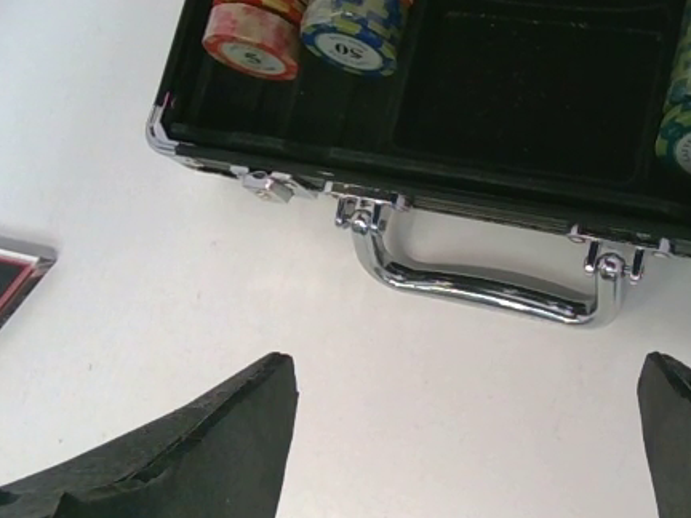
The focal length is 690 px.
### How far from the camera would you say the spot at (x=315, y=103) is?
297 millimetres

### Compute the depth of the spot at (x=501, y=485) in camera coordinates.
253 millimetres

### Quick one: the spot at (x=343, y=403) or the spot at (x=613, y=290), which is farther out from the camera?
The spot at (x=343, y=403)

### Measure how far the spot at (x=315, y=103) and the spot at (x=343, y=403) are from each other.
125 millimetres

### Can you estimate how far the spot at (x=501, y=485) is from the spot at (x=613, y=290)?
87 millimetres

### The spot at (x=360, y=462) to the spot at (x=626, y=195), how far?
148 millimetres

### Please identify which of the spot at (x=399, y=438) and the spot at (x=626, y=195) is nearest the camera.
The spot at (x=626, y=195)

